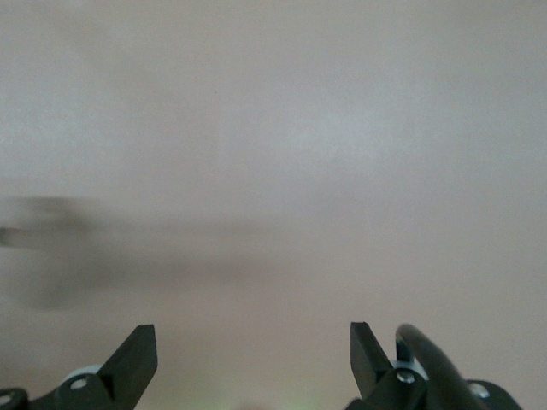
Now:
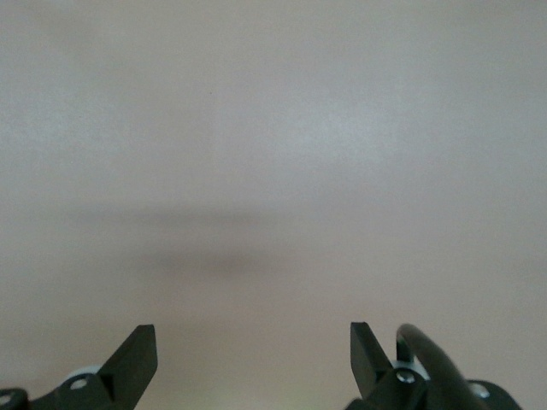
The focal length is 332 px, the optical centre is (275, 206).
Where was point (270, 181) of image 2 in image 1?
[272, 176]
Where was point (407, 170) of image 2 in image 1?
[402, 165]
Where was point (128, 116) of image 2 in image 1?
[137, 114]
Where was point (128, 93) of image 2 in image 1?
[137, 92]
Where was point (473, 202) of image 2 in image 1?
[465, 196]
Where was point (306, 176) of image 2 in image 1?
[306, 171]
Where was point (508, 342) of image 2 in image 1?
[501, 332]
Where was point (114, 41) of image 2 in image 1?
[124, 43]
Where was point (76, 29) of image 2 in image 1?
[88, 32]
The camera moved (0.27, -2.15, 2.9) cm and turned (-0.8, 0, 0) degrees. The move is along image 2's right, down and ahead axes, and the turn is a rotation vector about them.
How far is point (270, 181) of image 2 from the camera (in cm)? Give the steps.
Match in image 1: (272, 176)
Lens distortion: small
Without the rotation = (272, 176) rotated by (0.8, 0, 0) degrees = (272, 171)
Parallax in y = 171 - 181 = -10 px
Pixels from centre = 171 - 206 = -35 px
Depth = (focal length * move down - pixels from centre * move ahead) / parallax = (332 * (-2.15) - (-35) * 2.9) / (-10) = (-713.8 - (-101.5)) / (-10) = -612.3 / (-10) = 61.2 cm
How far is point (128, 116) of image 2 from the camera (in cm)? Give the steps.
Match in image 1: (137, 114)
Lens distortion: small
Without the rotation = (137, 114) rotated by (0.8, 0, 0) degrees = (136, 109)
Parallax in x = 136 - 128 = 8 px, too small to triangulate
Estimated depth ≈ 60.3 cm
